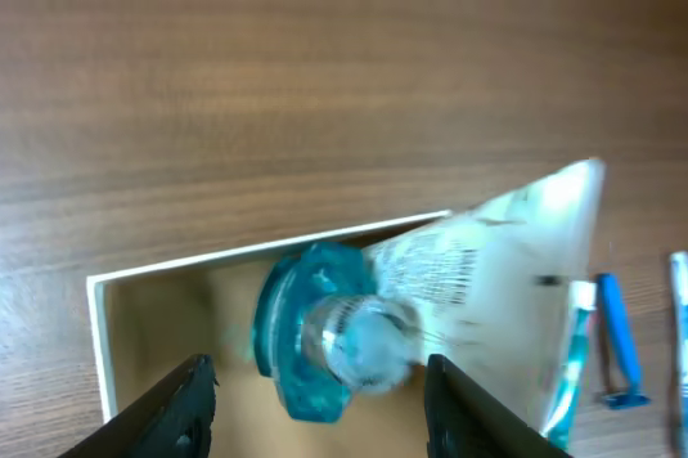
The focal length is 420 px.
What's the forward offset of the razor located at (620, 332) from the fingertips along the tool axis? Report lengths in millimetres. 206
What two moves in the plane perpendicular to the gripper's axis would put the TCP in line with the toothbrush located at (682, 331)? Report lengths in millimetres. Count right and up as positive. [331, -180]
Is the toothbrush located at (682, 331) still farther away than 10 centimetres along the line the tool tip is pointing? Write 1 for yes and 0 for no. 1
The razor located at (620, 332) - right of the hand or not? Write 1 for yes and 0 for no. 1
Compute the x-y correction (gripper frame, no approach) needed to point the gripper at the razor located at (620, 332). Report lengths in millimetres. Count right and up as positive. [255, -163]
